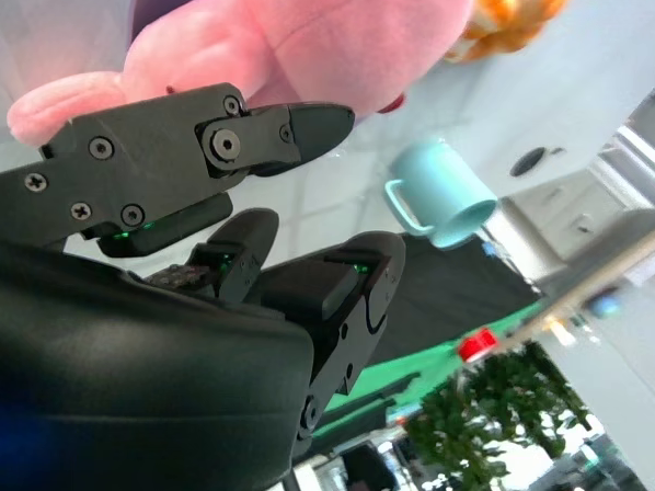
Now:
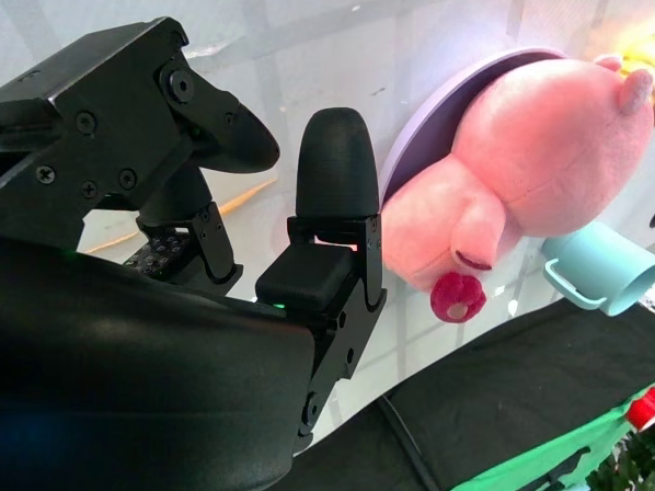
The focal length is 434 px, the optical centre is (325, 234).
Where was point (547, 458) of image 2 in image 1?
[379, 377]
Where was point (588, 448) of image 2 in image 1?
[419, 374]
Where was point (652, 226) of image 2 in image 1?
[512, 175]
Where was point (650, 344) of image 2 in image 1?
[493, 290]
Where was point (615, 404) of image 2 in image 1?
[447, 338]
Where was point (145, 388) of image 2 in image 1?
on the gripper
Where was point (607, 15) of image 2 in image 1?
out of view
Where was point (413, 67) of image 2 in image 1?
out of view
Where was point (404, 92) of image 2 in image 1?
out of view
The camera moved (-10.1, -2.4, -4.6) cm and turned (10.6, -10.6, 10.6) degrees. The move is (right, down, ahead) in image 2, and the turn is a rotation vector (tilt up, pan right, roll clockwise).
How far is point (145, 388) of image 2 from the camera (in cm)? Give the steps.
Match in image 1: it moves with the camera, so can't triangulate
Depth ≈ 6.0 cm
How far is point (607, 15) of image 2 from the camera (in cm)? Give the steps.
Match in image 1: out of view, so can't triangulate
Depth ≈ 33.2 cm
